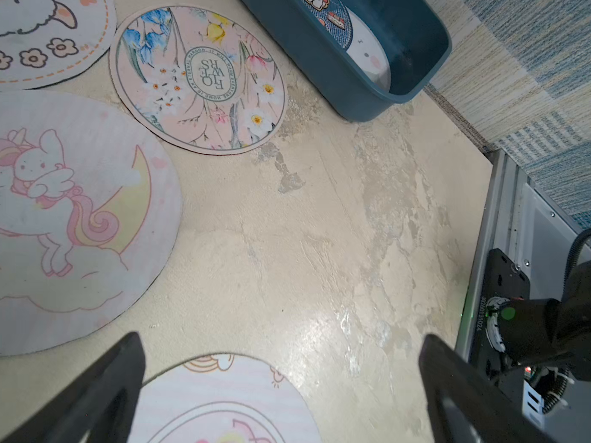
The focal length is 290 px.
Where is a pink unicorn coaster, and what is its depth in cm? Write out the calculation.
Pixel: (39, 202)
Endpoints: (37, 91), (37, 350)
Size in pixels = 350 - 91 = 259 px
Real size ≈ 17.3 cm
Depth = focal length * real size / size in pixels = 290 * 17.3 / 259 = 19.4 cm
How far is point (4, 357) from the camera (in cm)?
16.5
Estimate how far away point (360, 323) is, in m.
0.270
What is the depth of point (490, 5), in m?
0.397
